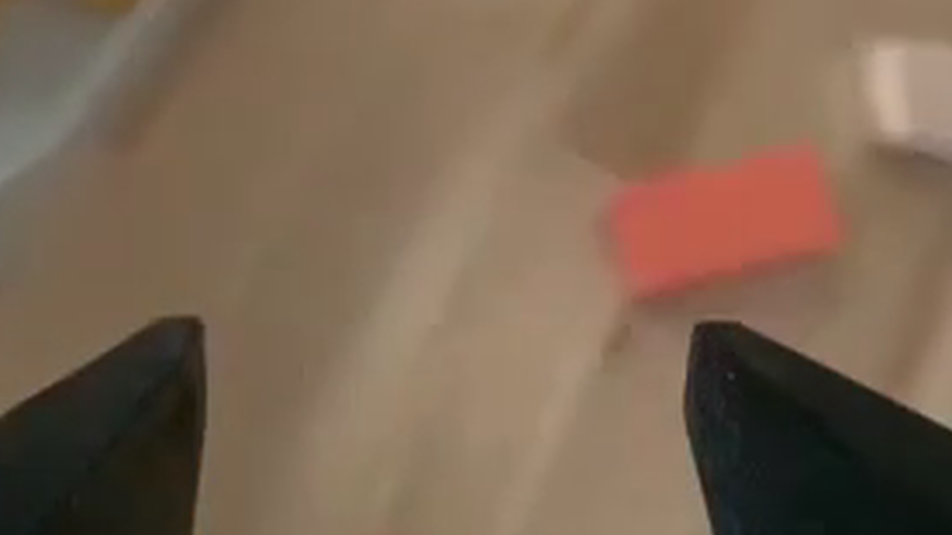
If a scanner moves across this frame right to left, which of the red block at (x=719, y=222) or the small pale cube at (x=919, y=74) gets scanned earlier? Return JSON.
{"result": "the small pale cube"}
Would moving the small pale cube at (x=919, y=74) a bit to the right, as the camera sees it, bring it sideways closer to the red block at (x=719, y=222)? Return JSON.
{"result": "no"}
